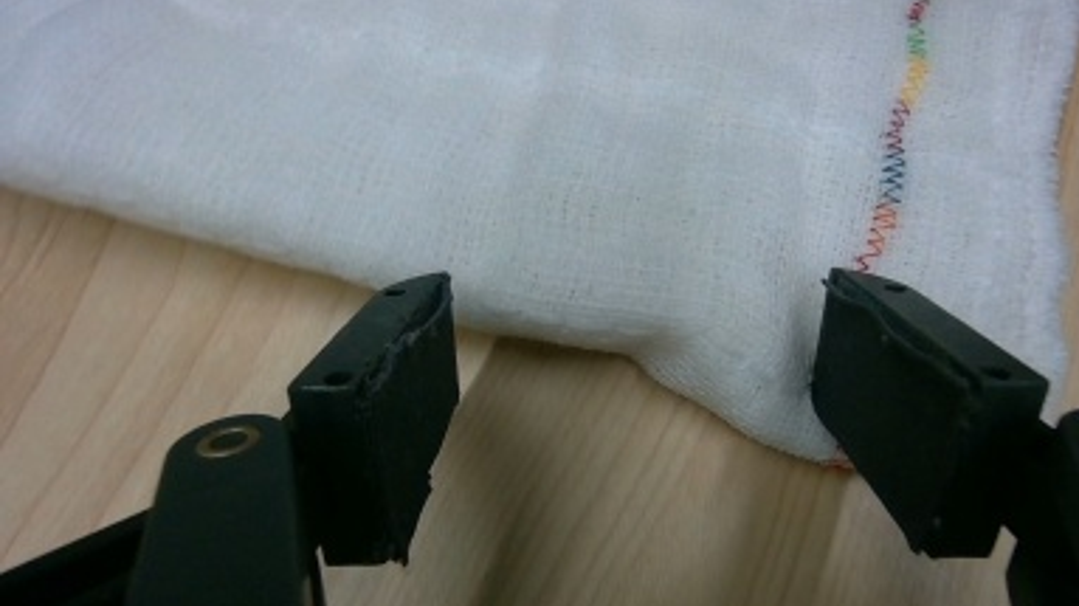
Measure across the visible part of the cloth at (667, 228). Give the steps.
Real size: about 17.6 cm
Edge pixels: (156, 228), (1060, 228)
Apparent size = 1060 - 156 = 904 px
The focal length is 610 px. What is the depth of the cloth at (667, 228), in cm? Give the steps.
Depth = focal length * real size / apparent size = 610 * 17.6 / 904 = 11.9 cm
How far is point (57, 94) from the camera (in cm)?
11.6
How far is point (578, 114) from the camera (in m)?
0.125
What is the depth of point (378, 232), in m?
0.111
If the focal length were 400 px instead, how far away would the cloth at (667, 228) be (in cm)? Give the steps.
Depth = focal length * real size / apparent size = 400 * 17.6 / 904 = 7.8 cm
